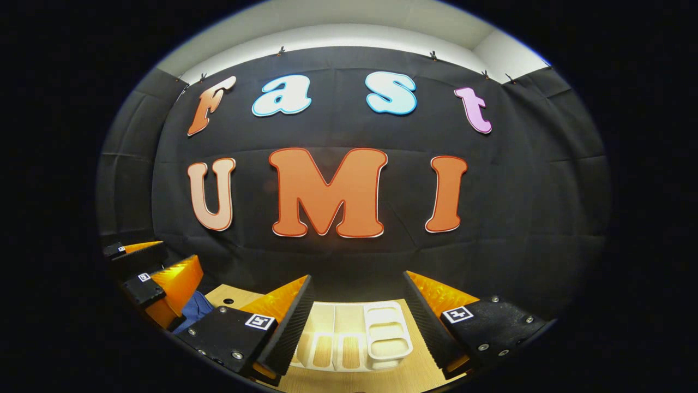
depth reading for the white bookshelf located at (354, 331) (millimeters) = 422
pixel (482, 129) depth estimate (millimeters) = 544
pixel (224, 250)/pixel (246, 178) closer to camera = pixel (246, 178)
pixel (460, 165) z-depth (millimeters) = 541
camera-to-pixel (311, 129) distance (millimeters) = 499
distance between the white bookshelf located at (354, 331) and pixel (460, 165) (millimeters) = 756
